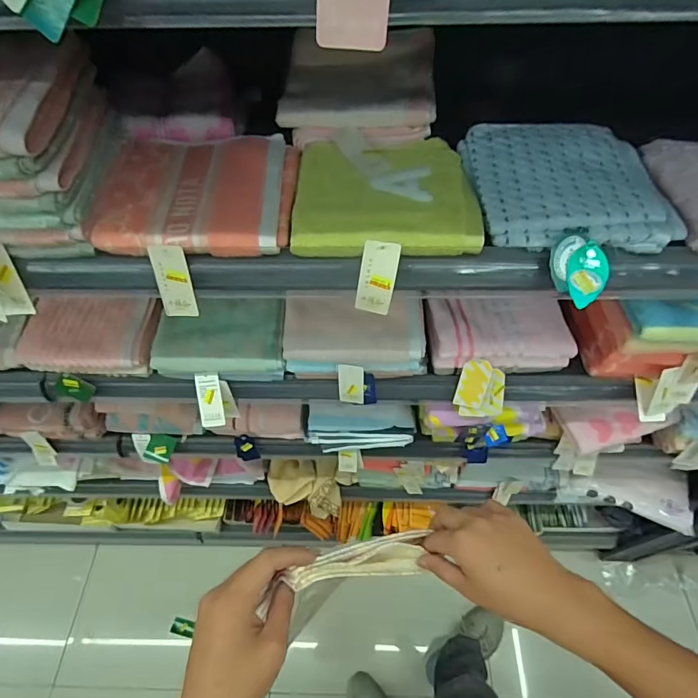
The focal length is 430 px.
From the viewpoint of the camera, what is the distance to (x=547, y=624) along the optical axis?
334 mm

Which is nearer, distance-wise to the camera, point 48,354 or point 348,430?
point 48,354

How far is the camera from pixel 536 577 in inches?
13.63

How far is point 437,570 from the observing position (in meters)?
0.410

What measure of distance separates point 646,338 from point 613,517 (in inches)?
39.77

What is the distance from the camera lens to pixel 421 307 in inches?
24.33

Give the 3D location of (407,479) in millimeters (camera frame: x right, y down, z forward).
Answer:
(139, 308, 1021)

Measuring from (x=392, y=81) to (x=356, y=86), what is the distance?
4.4 cm

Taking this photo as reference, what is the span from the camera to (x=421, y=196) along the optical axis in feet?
1.452

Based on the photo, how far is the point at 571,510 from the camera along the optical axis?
1.290 metres

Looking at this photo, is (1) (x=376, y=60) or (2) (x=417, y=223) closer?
(2) (x=417, y=223)

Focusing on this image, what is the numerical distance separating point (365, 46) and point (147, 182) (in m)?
0.317

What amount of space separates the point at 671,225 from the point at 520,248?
0.456ft

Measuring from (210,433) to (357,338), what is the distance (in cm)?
43.5

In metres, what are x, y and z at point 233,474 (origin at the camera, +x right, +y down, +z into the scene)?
(-0.293, 0.318, 1.092)

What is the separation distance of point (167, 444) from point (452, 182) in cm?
71.0

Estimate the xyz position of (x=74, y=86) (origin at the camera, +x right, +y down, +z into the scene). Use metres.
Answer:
(-0.250, -0.240, 0.394)

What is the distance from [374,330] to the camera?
590 mm

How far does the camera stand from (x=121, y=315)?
26.03 inches

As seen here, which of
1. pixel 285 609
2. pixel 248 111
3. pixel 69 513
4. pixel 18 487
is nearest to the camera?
pixel 285 609

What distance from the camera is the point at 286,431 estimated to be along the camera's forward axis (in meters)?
0.840

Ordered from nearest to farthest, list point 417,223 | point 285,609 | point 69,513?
1. point 285,609
2. point 417,223
3. point 69,513

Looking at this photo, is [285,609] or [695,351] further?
[695,351]
